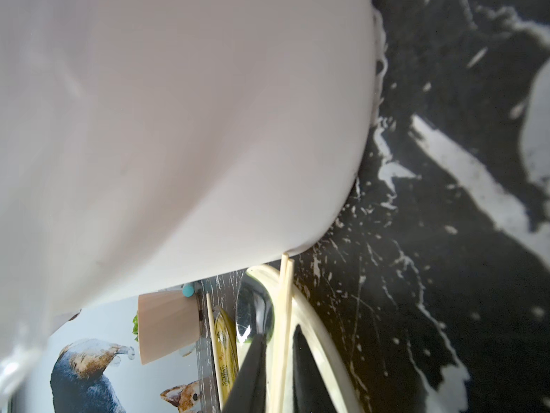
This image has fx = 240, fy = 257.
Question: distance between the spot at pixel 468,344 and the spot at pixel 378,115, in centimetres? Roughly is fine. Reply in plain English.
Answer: 7 centimeters

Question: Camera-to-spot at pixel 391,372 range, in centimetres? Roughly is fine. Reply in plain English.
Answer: 8 centimeters from the camera.

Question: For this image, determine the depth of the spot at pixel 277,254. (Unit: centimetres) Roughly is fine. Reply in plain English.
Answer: Somewhere near 11 centimeters.

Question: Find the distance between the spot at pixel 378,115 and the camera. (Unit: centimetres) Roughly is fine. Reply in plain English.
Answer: Close to 8 centimeters.

